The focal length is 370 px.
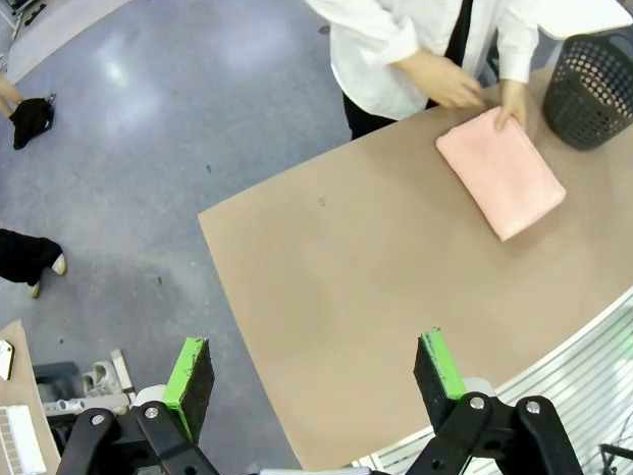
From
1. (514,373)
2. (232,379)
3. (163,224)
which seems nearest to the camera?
(514,373)

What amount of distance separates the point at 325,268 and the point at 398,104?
427mm

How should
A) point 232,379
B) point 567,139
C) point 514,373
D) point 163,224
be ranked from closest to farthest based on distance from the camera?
point 514,373
point 567,139
point 232,379
point 163,224

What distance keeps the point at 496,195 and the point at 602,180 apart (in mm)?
347

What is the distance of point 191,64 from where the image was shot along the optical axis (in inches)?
82.56

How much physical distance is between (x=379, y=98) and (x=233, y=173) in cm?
115.2

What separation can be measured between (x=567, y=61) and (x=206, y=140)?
1.732m

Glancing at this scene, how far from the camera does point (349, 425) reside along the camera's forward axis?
63.3 centimetres

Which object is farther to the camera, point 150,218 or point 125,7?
point 125,7

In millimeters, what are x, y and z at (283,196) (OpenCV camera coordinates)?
(-69, -87, 776)

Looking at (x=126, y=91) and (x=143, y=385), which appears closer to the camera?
(x=143, y=385)

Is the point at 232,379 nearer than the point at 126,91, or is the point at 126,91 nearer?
the point at 232,379

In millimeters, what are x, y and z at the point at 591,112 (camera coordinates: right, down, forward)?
(574, -262, 587)

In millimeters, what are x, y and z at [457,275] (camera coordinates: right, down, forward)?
(277, 75, 690)

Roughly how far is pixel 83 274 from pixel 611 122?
90.64 inches

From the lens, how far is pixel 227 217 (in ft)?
2.549

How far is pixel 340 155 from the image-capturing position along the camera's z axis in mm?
790

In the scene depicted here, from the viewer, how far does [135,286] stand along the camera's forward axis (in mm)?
1708

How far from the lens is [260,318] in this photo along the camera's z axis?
2.325 ft

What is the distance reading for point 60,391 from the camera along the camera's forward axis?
157.0 centimetres

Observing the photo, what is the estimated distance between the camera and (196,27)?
87.15 inches

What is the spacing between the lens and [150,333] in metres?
1.631

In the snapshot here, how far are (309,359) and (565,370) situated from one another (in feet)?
2.087
